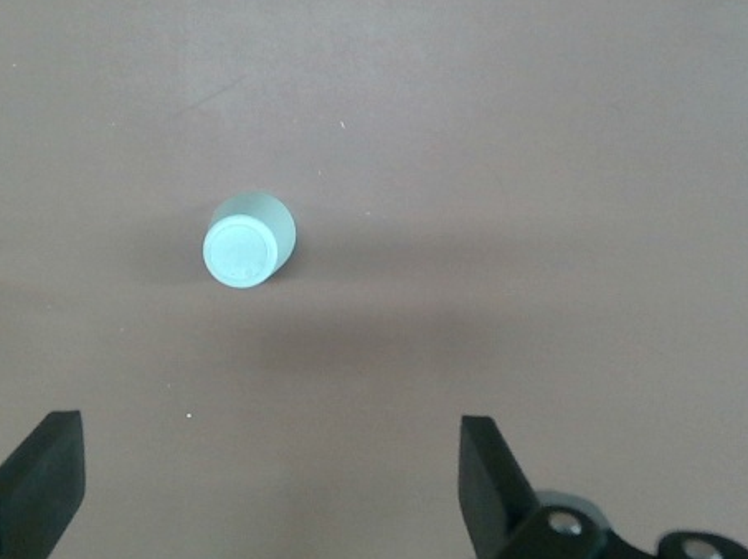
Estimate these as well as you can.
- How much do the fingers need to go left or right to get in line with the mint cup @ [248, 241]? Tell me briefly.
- Estimate: 40 mm left.
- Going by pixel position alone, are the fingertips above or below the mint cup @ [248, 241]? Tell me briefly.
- In the photo, the fingertips are below the mint cup @ [248, 241].
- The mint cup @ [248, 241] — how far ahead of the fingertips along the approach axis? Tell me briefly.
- Something like 314 mm.
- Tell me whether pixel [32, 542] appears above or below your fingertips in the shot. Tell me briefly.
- In the shot, pixel [32, 542] is below the fingertips.
